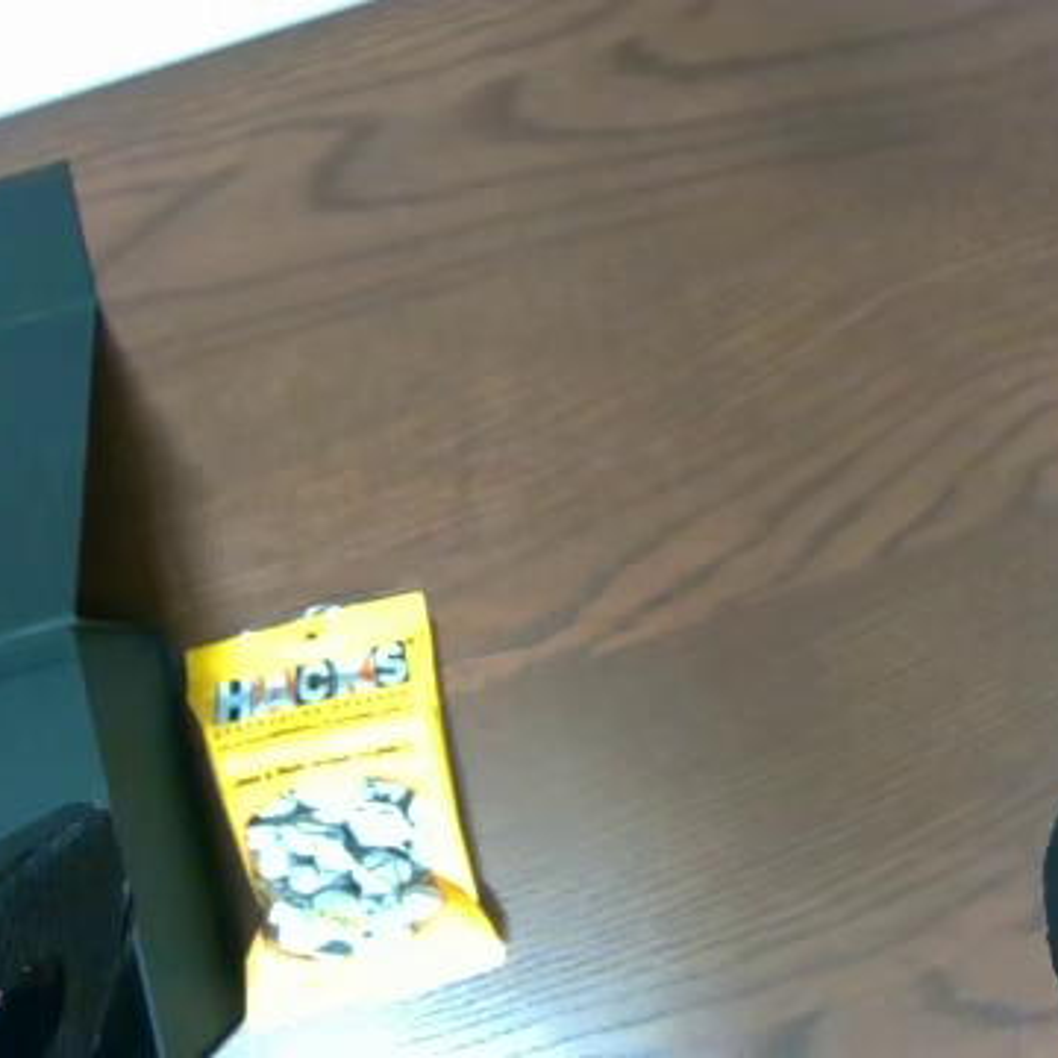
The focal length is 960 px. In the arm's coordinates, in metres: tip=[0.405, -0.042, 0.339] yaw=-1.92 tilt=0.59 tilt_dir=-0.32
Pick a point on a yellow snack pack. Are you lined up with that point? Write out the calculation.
Yellow snack pack: at (315, 700)
Going straight down, the gripper lands at: (587, 721)
Offset right in the image: about -0.121 m
Offset up in the image: about 0.008 m
Image right, in the arm's axes = (cos(yaw), sin(yaw)) = (cos(-1.92), sin(-1.92)) = (-0.342, -0.940)
Image up, in the arm's axes = (-sin(yaw), cos(yaw)) = (0.940, -0.342)
Move = offset right * image right + offset up * image up = -0.121 * (-0.342, -0.940) + 0.008 * (0.940, -0.342) = (0.049, 0.111) m
New position = tip + move = (0.405, -0.042) + (0.049, 0.111) = (0.454, 0.069) m
Distance to move = sqrt(0.049^2 + 0.111^2) = 0.121 m
Lined up (within 0.02 m)? 0.121 >= 0.02, so no
